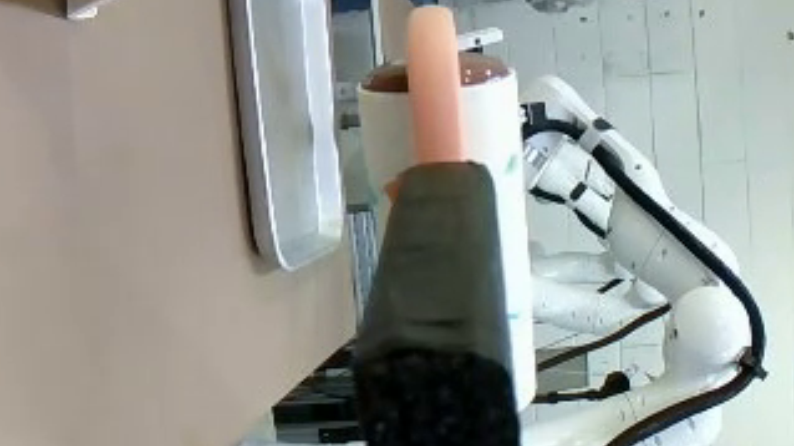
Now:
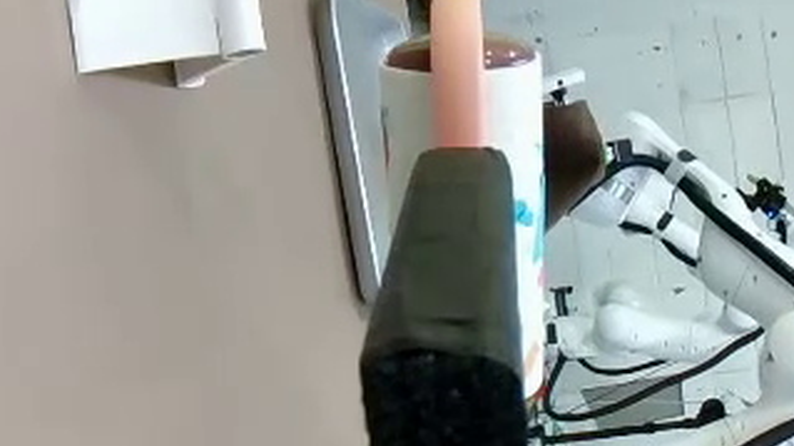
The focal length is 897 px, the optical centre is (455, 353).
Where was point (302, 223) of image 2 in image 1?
[196, 169]
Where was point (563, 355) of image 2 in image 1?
hidden
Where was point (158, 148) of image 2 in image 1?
[42, 80]
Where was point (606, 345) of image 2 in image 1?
hidden
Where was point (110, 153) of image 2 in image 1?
out of view
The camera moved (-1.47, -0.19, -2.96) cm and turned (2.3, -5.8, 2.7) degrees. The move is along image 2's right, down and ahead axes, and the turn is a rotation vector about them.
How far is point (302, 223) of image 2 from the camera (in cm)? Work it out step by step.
Same point in image 1: (196, 169)
Lens distortion: too large to triangulate
Depth: about 79.4 cm
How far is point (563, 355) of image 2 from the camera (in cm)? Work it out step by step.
Same point in image 1: hidden, so can't triangulate
Depth: about 242.8 cm
